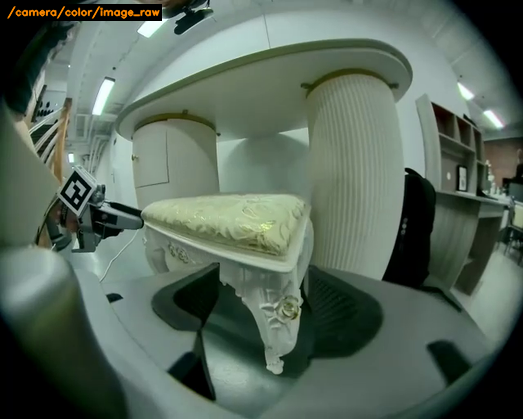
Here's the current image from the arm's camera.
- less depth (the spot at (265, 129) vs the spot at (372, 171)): the spot at (372, 171)
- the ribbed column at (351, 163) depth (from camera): 22 centimetres
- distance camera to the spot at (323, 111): 24 centimetres
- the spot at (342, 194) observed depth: 25 centimetres
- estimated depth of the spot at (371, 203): 21 centimetres
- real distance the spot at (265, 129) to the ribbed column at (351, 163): 52 centimetres
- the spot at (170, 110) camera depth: 30 centimetres
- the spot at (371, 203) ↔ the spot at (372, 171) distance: 7 centimetres
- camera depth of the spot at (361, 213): 22 centimetres
